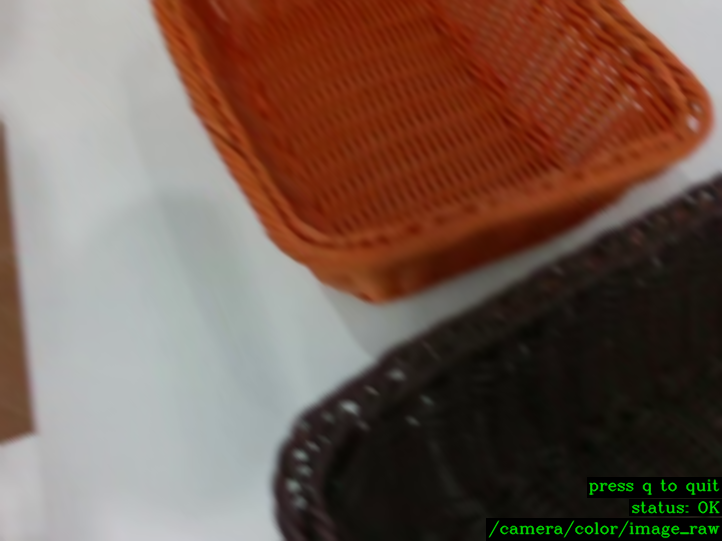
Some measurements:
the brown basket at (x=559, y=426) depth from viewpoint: 306 millimeters.
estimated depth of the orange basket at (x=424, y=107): 425 millimeters.
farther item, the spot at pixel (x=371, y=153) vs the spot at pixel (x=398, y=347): The spot at pixel (x=371, y=153).
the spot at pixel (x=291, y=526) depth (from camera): 219 millimeters.
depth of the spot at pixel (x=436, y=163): 399 millimeters.
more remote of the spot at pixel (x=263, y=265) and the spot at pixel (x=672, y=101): The spot at pixel (x=263, y=265).
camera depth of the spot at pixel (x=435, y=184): 391 millimeters.
